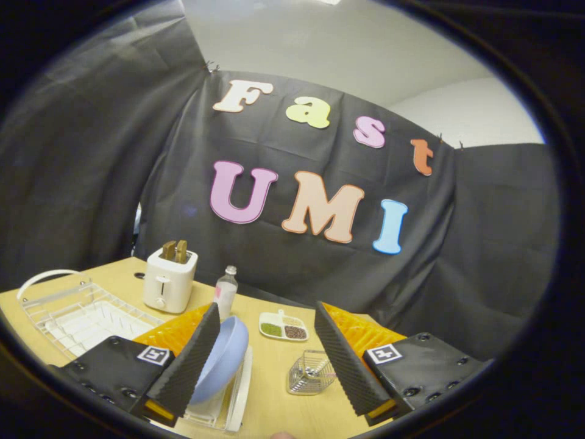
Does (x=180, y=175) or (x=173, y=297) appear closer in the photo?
(x=173, y=297)

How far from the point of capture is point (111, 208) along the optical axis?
0.653m

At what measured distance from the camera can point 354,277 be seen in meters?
0.903

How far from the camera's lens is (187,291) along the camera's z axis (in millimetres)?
496

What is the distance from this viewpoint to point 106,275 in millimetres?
447

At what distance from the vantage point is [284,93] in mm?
1008

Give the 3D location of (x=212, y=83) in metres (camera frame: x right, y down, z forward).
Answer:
(-0.485, -1.050, 0.935)

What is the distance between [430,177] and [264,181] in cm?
107.2

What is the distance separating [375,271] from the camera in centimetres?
90.7

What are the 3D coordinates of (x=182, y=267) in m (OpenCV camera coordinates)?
(-0.288, 0.144, 0.456)

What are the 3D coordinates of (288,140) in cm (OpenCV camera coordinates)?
(-1.2, -47.2, 96.7)

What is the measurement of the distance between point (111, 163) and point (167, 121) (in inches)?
16.94

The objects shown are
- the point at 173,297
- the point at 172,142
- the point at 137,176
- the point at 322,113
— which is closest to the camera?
the point at 173,297

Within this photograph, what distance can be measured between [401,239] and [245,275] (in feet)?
2.725

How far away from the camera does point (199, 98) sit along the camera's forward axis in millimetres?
908

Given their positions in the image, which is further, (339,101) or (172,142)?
(339,101)

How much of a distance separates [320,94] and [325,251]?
110.3 cm

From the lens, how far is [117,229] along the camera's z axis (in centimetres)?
70.2

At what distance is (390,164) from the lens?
3.396 feet

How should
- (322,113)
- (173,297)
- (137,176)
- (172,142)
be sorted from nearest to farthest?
(173,297) < (137,176) < (172,142) < (322,113)

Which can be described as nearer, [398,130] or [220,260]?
[220,260]

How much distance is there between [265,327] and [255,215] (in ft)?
1.851

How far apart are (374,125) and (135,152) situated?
1370 millimetres
